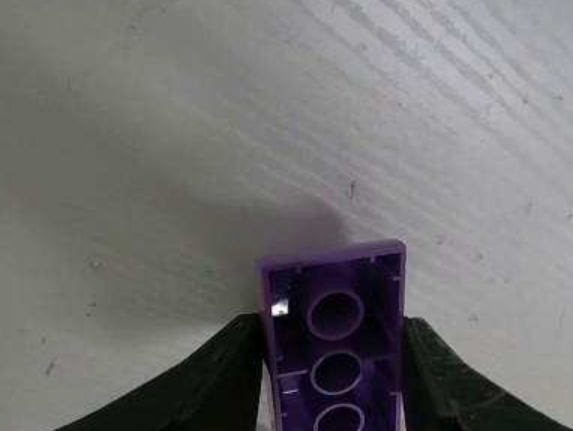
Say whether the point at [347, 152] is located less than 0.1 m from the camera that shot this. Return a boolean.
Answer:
False
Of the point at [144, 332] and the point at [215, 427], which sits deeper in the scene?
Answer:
The point at [144, 332].
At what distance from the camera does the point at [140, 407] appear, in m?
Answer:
Around 0.089 m.
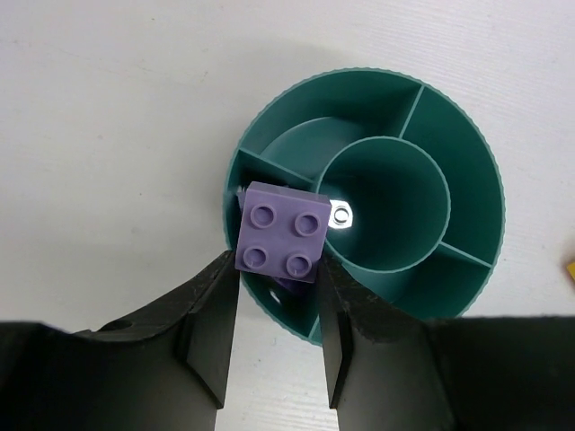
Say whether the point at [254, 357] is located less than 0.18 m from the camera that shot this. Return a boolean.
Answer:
False
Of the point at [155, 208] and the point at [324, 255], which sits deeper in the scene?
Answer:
The point at [155, 208].
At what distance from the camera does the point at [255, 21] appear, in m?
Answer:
Around 0.278 m.
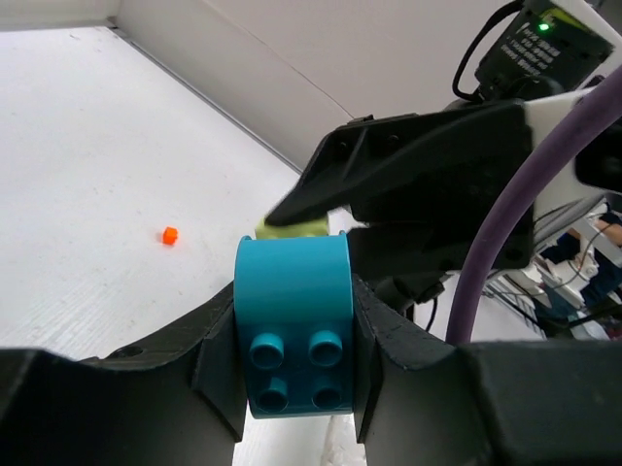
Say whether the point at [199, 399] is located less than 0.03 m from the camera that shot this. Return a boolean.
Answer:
False
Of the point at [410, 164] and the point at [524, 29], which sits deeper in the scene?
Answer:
The point at [524, 29].
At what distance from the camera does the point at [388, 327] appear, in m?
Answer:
Around 0.089 m.
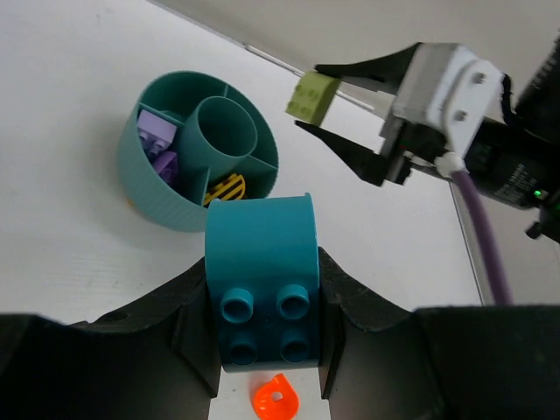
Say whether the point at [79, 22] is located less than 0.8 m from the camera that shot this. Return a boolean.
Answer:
True
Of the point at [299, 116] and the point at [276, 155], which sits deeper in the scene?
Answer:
The point at [276, 155].
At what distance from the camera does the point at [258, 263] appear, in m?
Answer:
Around 0.099 m.
